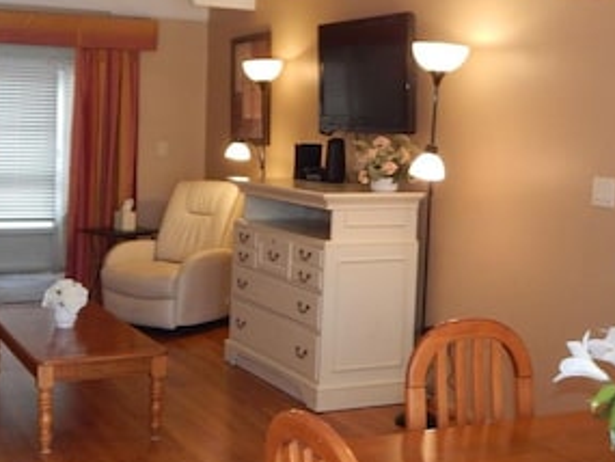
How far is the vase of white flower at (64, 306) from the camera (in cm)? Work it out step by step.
Edge pixels: (81, 282), (54, 327)
Real size ≈ 24.0 cm
Apparent size = √((81 − 54)² + (327 − 282)²) = 52 px
Focal length ≈ 1000 px
Distance = focal length × real size / apparent size = 1000 × 24.0 / 52 = 461.5 cm
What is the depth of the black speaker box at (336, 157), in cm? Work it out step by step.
Edge pixels: (334, 136), (334, 184)
Real size ≈ 26.9 cm
Apparent size = 184 − 136 = 48 px
Distance = focal length × real size / apparent size = 1000 × 26.9 / 48 = 560.4 cm
